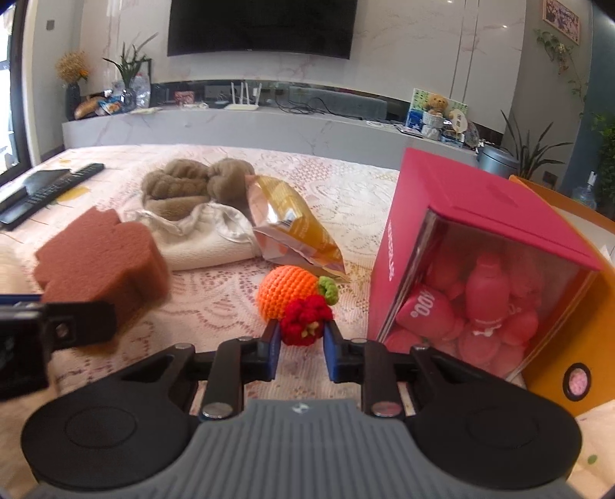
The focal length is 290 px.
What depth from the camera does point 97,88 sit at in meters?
1.547

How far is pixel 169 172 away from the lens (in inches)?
10.35

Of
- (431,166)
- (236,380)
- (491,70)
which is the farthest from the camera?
(491,70)

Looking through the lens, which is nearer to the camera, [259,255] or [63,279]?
[63,279]

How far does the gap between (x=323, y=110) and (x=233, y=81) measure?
0.616 m

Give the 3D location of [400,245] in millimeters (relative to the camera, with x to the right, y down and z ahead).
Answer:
(52, -8, 150)

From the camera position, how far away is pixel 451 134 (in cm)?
149.4

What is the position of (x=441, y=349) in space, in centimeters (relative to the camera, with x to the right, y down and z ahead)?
(7.7, 5.0, 14.3)

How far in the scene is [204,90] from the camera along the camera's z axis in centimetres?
161.7

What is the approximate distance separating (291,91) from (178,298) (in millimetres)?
1765

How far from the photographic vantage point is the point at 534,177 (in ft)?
5.332

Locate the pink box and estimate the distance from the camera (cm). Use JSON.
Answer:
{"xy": [454, 214], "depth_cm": 10.2}

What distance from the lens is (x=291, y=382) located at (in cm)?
15.6

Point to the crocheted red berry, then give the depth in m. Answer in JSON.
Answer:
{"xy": [305, 320], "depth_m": 0.127}

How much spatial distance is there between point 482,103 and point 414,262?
6.560ft

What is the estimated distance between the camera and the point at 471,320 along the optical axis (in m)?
0.132

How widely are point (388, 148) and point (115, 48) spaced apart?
2.136 meters

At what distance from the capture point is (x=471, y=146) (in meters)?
1.502

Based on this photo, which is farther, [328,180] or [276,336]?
[328,180]
